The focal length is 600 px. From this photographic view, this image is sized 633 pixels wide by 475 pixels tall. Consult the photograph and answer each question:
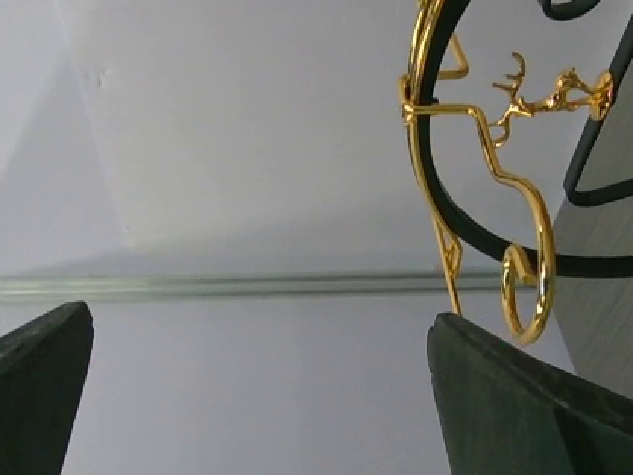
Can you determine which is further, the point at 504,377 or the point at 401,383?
the point at 401,383

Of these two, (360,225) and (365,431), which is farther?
(360,225)

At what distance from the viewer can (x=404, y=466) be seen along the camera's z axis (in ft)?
2.424

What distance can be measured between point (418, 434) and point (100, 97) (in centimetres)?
56.8

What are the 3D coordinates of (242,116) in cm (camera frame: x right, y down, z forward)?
(-8.9, -14.4, 70.4)

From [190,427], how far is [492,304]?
463mm

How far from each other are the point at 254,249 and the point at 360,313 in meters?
0.183

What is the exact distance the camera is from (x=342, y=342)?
2.793 feet

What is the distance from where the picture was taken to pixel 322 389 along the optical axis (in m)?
0.806

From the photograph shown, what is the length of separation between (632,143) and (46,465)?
0.634 m

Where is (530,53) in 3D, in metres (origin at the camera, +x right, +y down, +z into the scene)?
(0.230, -0.198, 0.660)

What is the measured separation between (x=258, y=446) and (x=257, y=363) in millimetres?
119

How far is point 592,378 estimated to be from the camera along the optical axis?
70.9 cm

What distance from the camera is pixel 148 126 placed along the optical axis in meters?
0.706

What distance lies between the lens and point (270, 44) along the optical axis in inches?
24.96

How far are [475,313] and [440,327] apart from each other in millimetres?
772

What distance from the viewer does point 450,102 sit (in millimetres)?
704

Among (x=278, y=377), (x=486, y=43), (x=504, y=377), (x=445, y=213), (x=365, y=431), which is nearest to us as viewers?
(x=504, y=377)

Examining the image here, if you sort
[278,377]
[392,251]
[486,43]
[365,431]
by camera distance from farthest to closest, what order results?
[392,251] → [278,377] → [365,431] → [486,43]

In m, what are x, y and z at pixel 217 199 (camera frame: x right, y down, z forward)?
(-0.135, -0.052, 0.806)

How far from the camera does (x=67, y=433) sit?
124 millimetres

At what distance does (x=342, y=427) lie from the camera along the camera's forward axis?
772 mm

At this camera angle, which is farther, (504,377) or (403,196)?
(403,196)
